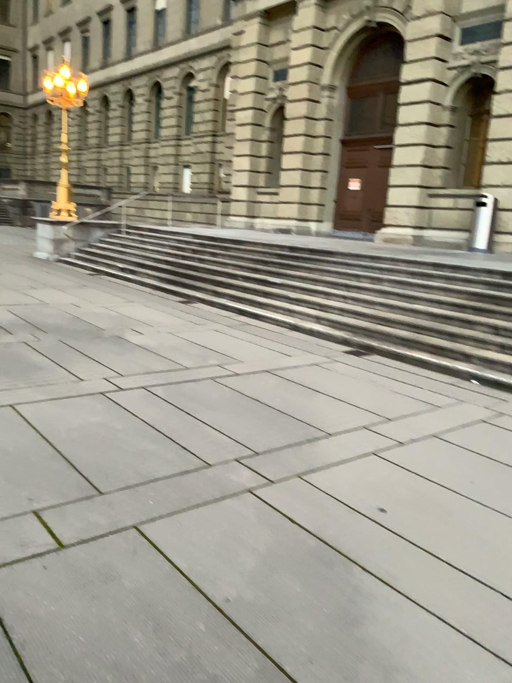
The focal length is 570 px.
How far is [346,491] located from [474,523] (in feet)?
2.45

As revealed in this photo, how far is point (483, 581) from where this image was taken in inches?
106

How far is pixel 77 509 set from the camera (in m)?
3.00

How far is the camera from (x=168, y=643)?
2109 mm

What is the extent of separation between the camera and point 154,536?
2.81 m

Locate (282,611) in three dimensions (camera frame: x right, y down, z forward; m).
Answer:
(0.11, 1.15, 2.35)

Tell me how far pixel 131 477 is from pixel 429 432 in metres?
2.54

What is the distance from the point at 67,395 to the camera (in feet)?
15.6

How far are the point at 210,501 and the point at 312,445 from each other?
1187 millimetres

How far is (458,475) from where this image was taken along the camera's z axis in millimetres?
3891

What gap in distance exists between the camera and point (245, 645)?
84.0 inches

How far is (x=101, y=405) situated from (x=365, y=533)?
2481 mm

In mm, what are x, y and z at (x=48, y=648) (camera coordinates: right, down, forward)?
(-741, 1125, 2027)

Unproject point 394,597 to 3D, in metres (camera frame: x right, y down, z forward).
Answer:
(0.62, 1.16, 2.50)

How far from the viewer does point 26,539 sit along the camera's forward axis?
270cm

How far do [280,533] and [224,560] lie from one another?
392 millimetres

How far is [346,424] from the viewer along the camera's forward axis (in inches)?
186
